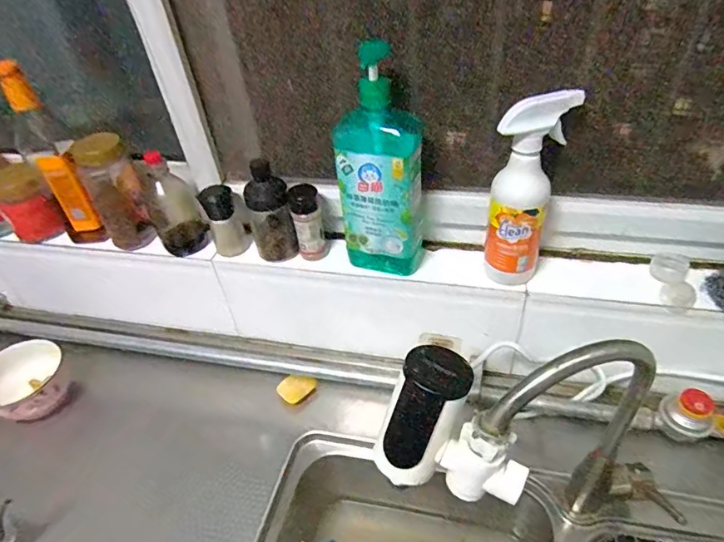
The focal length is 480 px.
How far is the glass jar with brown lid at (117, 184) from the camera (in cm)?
70.1
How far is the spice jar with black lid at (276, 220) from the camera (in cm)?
66.3
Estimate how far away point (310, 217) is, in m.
0.639
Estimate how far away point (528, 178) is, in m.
0.528
